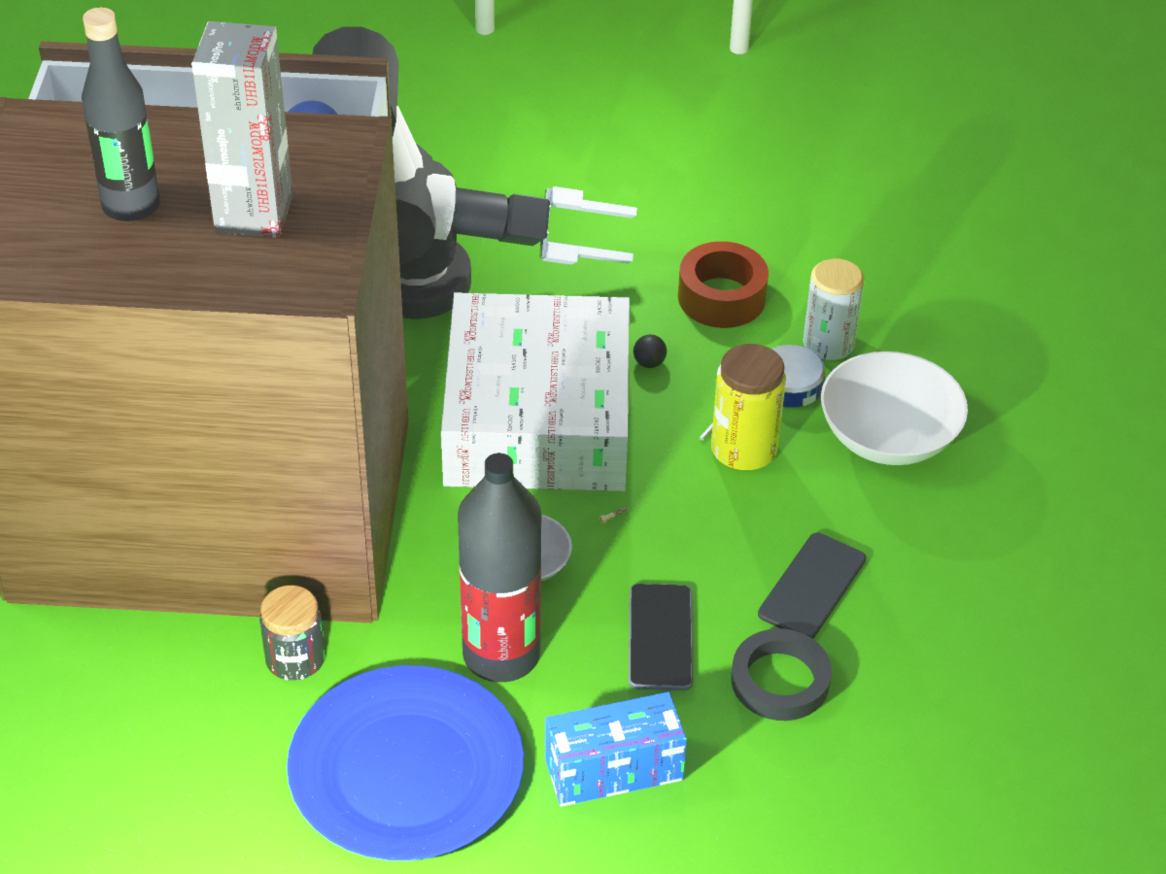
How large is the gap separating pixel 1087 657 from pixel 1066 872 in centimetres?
29.0

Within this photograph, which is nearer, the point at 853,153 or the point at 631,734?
the point at 631,734

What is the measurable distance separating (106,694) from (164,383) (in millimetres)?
401

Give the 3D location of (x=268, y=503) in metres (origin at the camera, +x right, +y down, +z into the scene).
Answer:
(-0.337, 0.071, 2.348)

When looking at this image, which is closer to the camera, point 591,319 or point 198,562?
point 198,562

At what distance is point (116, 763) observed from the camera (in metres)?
2.350

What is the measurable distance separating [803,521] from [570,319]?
15.04 inches

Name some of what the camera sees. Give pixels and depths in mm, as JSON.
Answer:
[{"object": "ball", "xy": [650, 351], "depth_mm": 2750}, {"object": "box", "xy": [243, 128], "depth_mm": 2123}]

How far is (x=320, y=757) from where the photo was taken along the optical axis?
2347 mm

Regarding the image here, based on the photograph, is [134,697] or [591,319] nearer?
[134,697]

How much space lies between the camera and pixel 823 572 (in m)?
2.542

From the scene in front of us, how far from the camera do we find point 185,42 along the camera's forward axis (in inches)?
127.34

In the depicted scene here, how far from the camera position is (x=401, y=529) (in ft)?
8.484

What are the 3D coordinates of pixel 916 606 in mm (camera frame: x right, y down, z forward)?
(384, 195, 2520)

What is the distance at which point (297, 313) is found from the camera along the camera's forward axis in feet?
7.044

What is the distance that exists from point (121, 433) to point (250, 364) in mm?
183

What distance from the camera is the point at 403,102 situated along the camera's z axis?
3.145 meters

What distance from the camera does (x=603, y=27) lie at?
327.8cm
